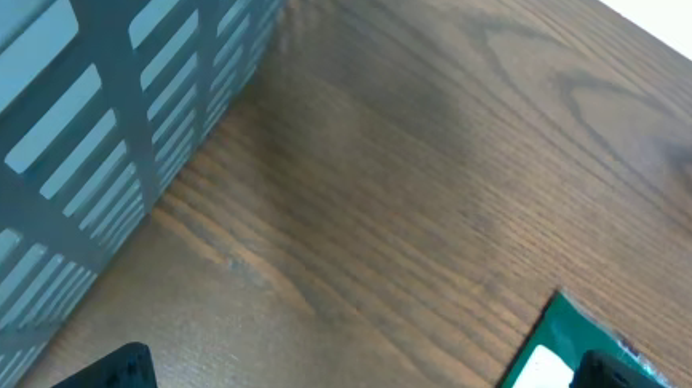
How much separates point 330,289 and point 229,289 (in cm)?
6.1

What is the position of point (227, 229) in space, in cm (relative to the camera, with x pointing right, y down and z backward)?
(-7.2, 2.2, -32.1)

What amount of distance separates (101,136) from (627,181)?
1.265 ft

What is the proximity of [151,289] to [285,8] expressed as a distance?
213mm

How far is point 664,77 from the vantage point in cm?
44.1

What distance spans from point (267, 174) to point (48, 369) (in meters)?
0.16

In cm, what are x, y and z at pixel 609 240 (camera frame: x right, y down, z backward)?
(19.8, 3.5, -38.3)

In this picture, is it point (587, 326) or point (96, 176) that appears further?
point (587, 326)

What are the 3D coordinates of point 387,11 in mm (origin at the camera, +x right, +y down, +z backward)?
(32, -138, -393)

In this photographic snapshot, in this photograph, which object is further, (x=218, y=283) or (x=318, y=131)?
(x=318, y=131)

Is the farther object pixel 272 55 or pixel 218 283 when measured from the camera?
pixel 272 55

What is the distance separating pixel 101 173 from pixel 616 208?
365 mm

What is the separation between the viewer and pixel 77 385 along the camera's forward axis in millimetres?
77

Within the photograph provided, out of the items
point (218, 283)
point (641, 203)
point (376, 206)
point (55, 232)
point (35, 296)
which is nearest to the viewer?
point (55, 232)

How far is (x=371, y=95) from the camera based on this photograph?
14.58 inches

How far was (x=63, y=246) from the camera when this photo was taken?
17.2 centimetres

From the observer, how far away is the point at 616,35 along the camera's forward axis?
0.44 metres

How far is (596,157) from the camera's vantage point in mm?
401

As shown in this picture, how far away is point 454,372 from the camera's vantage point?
0.33 meters

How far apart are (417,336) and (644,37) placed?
338 millimetres

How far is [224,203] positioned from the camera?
324mm

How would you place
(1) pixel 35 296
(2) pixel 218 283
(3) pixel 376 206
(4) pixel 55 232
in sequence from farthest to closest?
(3) pixel 376 206
(2) pixel 218 283
(1) pixel 35 296
(4) pixel 55 232

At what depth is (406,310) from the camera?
0.33 metres
